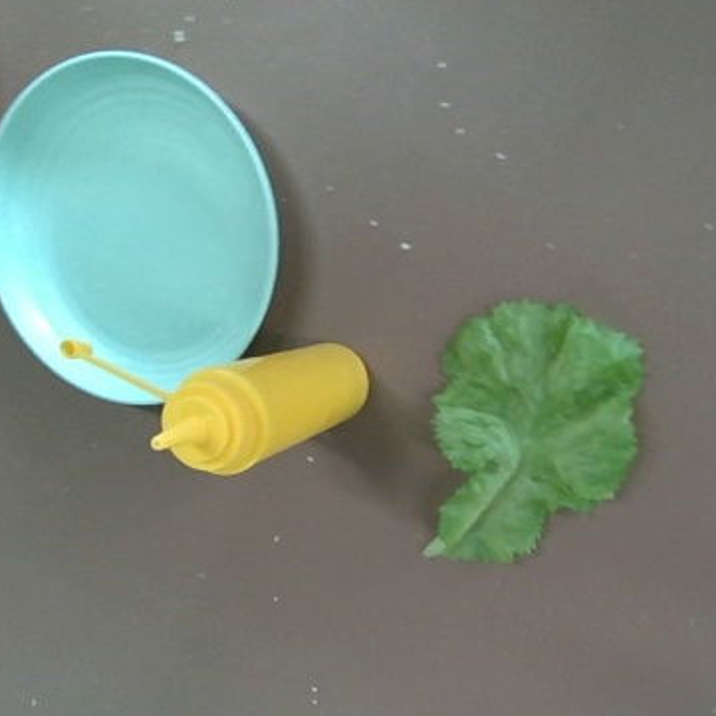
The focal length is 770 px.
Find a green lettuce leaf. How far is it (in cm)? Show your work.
Position in the image: (536, 403)
Endpoints: (528, 553), (544, 303)
Span in the image = sqrt((544 - 528)^2 + (553 - 303)^2) = 251 px
Real span: about 14.3 cm
Distance = focal length * real span / span in the image = 770 * 14.3 / 251 = 43.9 cm
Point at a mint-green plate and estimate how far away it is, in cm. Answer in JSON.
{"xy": [125, 199], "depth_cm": 46.5}
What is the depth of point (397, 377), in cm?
45.4
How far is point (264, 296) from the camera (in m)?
0.438
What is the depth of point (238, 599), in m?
0.518
